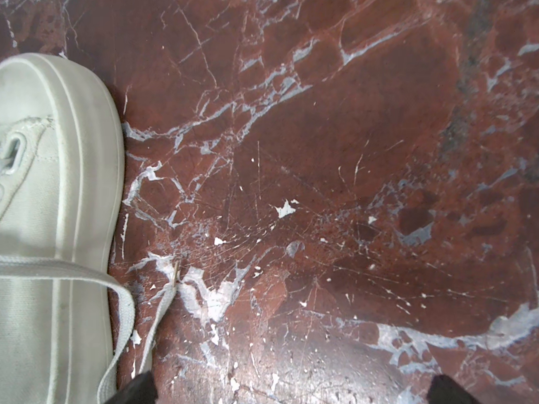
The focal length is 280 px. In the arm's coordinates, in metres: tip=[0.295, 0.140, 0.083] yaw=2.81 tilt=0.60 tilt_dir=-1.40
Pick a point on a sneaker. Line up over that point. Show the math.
Sneaker: pixel (10, 357)
Going straight down, the gripper lands at: (325, 323)
Gap right in the image ≈ -0.167 m
Gap up in the image ≈ -0.014 m
Image right, in the arm's axes = (cos(yaw), sin(yaw)) = (cos(2.81), sin(2.81)) = (-0.946, 0.326)
Image up, in the arm's axes = (-sin(yaw), cos(yaw)) = (-0.326, -0.946)
Move = gap right × image right + gap up × image up = -0.167 × (-0.946, 0.326) + (-0.014) × (-0.326, -0.946) = (0.163, -0.041) m
Goal = tip + move = (0.295, 0.140) + (0.163, -0.041) = (0.458, 0.099) m
Distance to move = √(0.163² + (-0.041)²) = 0.168 m
Lined up before the move (within 0.02 m)? 0.168 ≥ 0.02, so no
